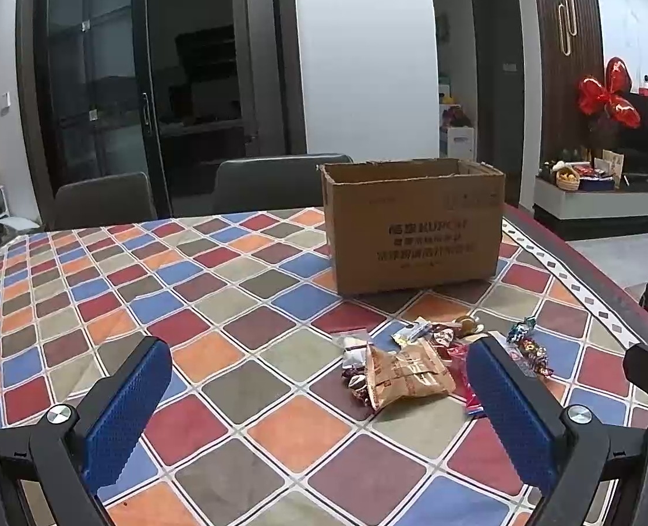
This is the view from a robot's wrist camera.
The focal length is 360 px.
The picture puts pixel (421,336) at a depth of 38.7 centimeters.
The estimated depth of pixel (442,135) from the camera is 350.1 centimeters.
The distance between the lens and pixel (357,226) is 42.1 centimeters.
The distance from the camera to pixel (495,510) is 19.2 centimeters.
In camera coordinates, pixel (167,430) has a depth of 28.1 centimeters.
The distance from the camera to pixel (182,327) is 42.6 centimeters.
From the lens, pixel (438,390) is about 30.1 centimeters away.
